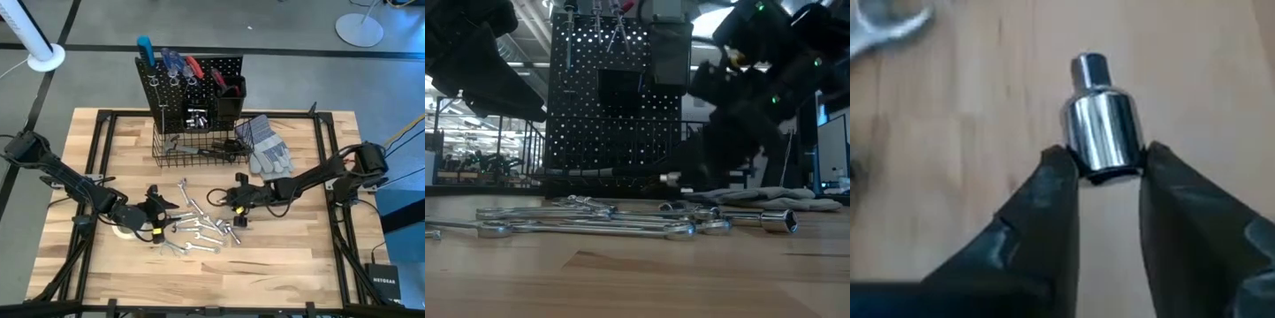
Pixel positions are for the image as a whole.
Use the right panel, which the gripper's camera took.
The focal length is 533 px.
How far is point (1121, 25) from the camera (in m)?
0.163
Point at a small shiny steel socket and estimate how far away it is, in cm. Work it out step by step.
Position in the image: (1099, 130)
Edge pixels: (1083, 55), (1114, 179)
Apparent size = √((1114 - 1083)² + (179 - 55)²) = 128 px
Actual size ≈ 2.6 cm
Depth = focal length × actual size / apparent size = 533 × 2.6 / 128 = 10.8 cm
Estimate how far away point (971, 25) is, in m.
0.158
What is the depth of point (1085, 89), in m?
0.106
